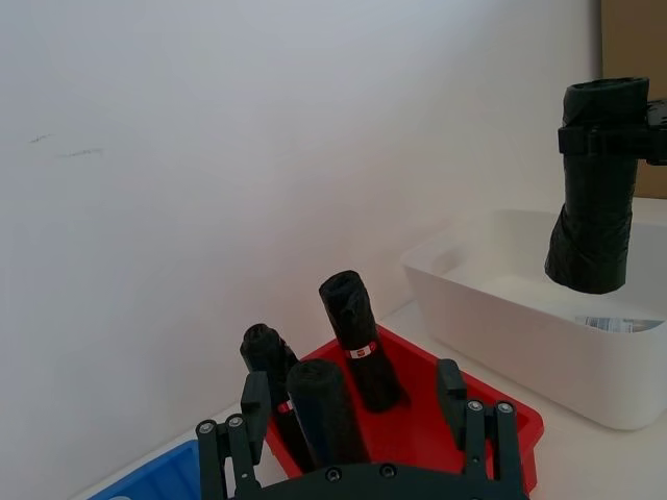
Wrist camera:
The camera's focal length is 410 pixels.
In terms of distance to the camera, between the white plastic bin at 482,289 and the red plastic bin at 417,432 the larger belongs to the white plastic bin.
